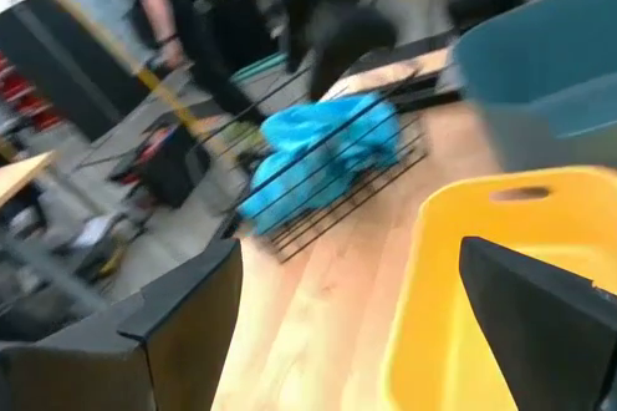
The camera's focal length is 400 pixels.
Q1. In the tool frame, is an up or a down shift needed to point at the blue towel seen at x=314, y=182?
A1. down

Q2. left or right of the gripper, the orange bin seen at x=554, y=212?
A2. right

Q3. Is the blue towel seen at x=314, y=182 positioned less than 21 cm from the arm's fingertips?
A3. No

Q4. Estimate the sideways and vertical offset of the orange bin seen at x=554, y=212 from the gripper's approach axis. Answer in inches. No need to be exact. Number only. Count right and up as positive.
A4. [7, -3]

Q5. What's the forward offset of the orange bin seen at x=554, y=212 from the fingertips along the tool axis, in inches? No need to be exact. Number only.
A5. 8

